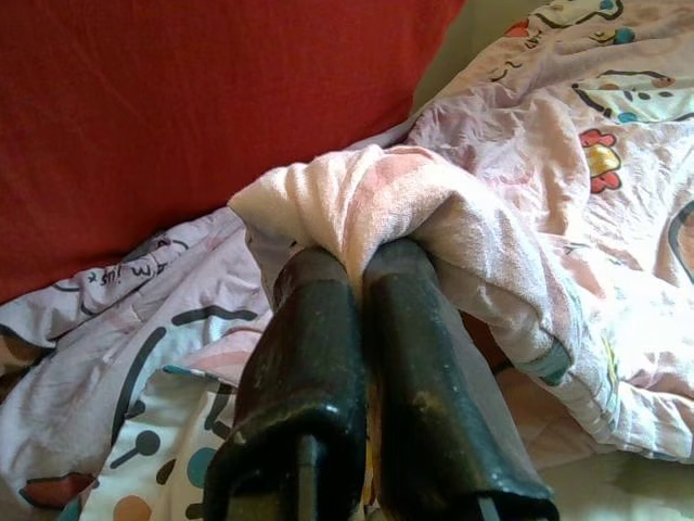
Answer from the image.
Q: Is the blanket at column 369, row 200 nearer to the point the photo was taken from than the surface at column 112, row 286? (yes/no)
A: Yes
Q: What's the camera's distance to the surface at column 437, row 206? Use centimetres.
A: ~9.2 centimetres
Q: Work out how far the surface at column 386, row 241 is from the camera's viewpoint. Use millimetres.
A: ~88 millimetres
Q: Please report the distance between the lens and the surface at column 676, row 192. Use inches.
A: ~21.3 inches
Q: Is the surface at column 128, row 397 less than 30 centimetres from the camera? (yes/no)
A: No
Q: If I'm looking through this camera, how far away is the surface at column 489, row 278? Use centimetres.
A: ~9.8 centimetres
